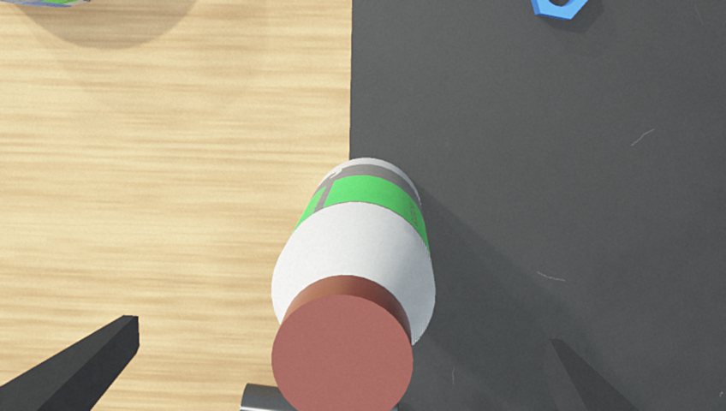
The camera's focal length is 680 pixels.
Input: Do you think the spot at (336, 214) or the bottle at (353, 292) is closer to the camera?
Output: bottle at (353, 292)
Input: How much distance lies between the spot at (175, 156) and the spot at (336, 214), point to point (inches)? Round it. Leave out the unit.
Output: 5
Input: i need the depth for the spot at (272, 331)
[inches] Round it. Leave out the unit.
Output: 11
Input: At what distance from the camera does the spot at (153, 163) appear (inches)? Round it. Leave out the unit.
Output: 11
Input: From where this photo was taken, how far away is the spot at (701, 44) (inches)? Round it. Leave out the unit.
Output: 10
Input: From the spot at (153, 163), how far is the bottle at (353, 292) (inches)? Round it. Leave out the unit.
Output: 6
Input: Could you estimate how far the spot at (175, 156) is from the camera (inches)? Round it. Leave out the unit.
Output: 11
